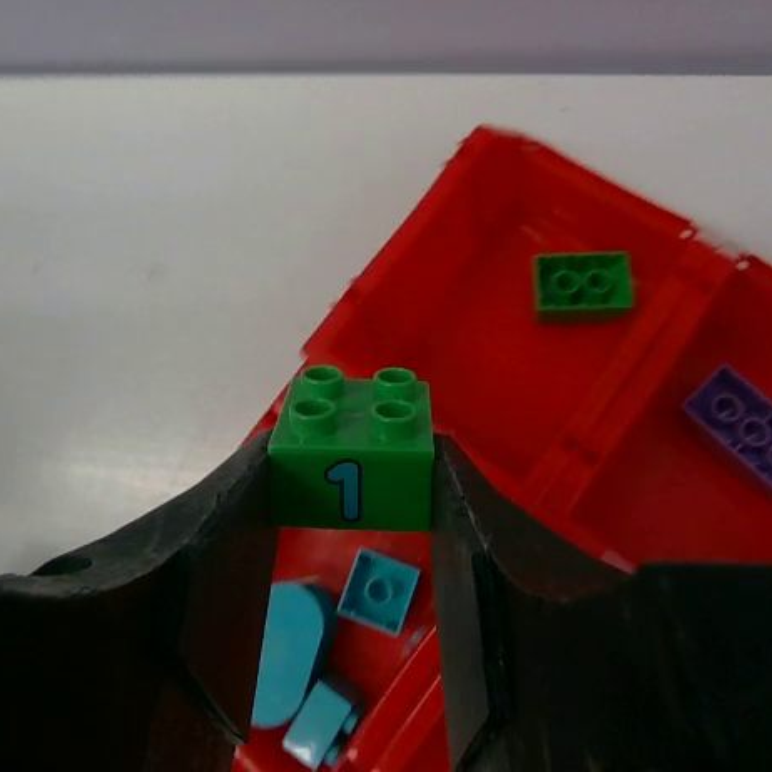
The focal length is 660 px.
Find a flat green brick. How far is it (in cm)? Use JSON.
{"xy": [584, 283], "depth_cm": 34.0}
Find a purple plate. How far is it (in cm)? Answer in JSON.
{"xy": [757, 423], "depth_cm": 30.5}
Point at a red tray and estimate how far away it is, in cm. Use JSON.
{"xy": [473, 330], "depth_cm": 35.9}
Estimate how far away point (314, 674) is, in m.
0.30
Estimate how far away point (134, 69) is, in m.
0.45
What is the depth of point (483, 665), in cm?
6.6
